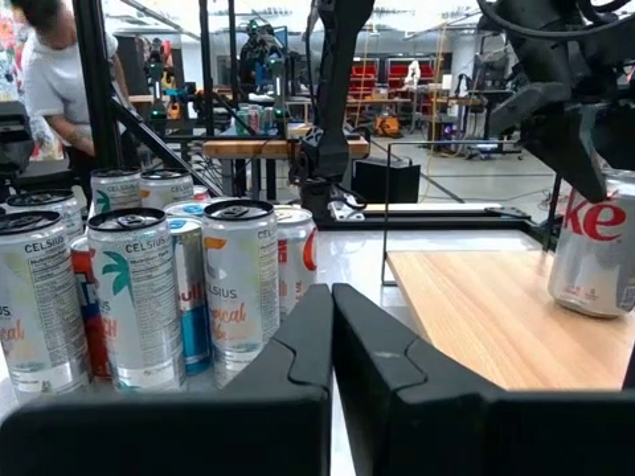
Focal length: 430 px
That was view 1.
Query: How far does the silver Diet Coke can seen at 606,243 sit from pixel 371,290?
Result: roughly 25.4 cm
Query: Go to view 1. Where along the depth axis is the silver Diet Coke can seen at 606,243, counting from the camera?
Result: roughly 37.9 cm
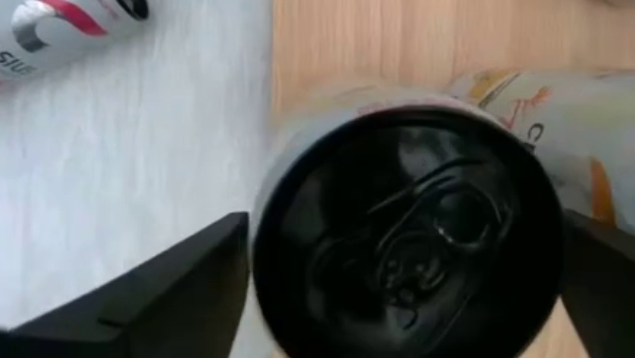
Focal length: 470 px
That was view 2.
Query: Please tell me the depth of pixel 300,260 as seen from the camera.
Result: roughly 9.3 cm
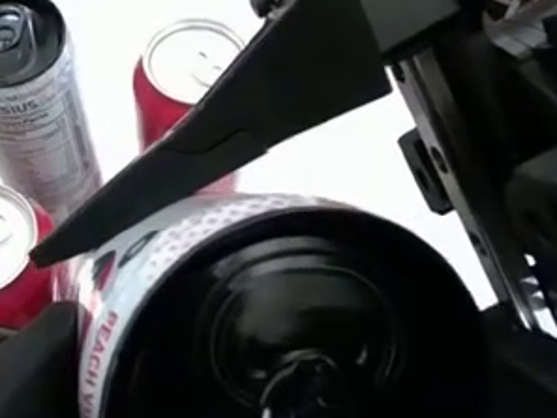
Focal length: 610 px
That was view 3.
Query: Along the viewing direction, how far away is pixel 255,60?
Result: roughly 9.8 cm
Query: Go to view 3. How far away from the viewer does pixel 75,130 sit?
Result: roughly 28.5 cm
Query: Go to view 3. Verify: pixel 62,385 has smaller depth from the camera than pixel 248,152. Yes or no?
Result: yes
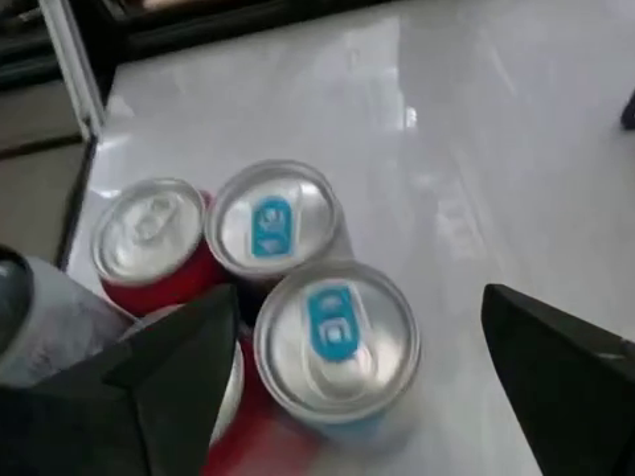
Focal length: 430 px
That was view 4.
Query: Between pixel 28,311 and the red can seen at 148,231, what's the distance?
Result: roughly 5.8 cm
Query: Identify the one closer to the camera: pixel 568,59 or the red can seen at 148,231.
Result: the red can seen at 148,231
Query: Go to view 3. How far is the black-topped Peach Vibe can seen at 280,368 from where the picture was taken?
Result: roughly 8.2 cm
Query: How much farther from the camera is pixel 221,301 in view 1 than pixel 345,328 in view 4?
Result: 19.7 cm
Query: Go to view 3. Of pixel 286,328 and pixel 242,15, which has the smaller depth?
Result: pixel 286,328
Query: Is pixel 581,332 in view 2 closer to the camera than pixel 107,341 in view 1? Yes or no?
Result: yes
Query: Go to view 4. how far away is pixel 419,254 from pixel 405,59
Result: roughly 20.6 cm
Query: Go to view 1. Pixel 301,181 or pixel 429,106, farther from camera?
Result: pixel 429,106
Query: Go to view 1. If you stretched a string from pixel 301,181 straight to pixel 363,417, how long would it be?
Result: roughly 69.5 cm
